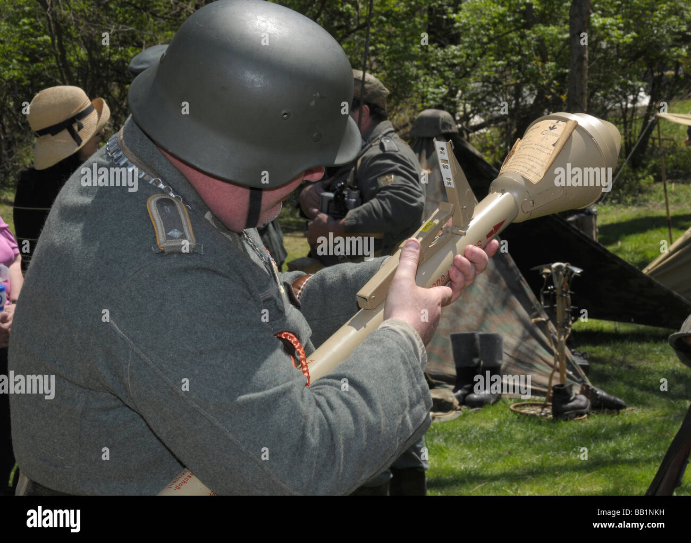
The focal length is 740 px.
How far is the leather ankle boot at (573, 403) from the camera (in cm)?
585.5
